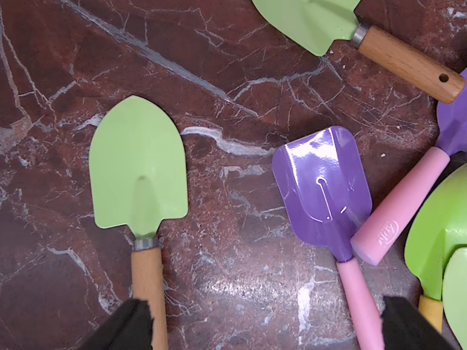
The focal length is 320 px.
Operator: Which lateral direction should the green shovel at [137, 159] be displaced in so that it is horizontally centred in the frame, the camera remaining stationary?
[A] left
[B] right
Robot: B
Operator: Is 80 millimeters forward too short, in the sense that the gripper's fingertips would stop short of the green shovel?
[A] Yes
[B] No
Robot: A
